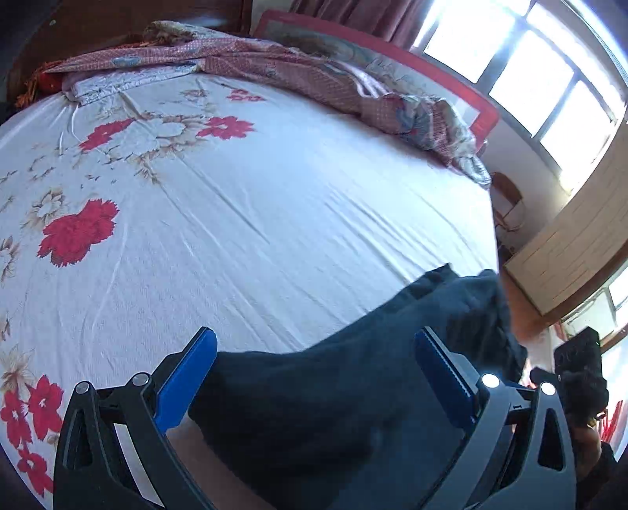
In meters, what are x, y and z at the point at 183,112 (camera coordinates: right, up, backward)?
(-0.253, 0.295, -0.350)

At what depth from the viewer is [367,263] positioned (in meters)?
0.269

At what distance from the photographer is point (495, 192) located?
1.449 metres

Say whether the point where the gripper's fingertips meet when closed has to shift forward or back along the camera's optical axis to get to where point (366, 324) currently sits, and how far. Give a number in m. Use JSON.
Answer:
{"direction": "forward", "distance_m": 0.076}

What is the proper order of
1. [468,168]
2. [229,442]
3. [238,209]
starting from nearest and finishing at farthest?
1. [229,442]
2. [238,209]
3. [468,168]

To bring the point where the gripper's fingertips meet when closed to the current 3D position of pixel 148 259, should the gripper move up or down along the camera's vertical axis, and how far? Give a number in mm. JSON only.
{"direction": "up", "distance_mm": 38}

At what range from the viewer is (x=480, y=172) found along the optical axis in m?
0.803

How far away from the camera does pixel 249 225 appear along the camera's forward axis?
24.0cm

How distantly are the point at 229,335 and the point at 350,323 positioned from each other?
0.107 m

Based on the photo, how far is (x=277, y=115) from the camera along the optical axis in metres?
0.453

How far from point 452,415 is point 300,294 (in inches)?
6.48

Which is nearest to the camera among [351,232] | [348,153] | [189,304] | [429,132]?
[189,304]

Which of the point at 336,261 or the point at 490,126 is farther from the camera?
the point at 490,126

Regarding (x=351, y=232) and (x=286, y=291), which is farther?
(x=351, y=232)

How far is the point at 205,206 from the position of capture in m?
0.234

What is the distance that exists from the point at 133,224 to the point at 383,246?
0.289m

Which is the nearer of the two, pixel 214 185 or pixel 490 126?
pixel 214 185

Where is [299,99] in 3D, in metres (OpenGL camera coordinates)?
(-0.041, 0.473, -0.577)

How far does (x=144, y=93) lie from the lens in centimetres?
37.1

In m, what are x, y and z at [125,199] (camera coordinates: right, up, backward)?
(-0.206, 0.070, -0.198)

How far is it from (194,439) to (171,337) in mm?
76

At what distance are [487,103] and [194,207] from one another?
1391 mm

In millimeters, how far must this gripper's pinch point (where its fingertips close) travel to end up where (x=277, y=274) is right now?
97

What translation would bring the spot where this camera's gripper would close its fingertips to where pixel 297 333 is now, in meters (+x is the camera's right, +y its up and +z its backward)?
(-0.013, -0.022, -0.060)

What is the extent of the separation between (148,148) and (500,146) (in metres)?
2.143

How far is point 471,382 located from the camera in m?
0.063

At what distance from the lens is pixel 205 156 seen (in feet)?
0.936
